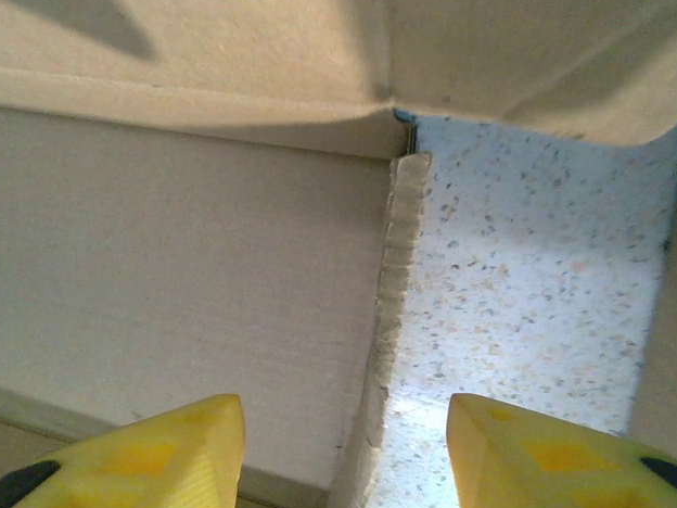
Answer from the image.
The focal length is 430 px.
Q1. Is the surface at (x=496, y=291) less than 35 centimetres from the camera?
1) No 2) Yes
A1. 2)

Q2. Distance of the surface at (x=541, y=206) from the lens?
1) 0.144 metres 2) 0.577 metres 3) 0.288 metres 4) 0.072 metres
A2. 1)

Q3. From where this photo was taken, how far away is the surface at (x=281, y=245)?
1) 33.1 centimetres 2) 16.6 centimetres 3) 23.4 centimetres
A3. 2)

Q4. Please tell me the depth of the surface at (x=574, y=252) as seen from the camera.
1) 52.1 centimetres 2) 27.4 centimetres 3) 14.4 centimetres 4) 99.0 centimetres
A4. 3)

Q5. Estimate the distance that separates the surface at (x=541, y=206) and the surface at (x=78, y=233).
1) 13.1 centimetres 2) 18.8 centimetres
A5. 2)

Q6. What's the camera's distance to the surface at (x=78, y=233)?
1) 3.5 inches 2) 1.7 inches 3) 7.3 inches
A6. 3)

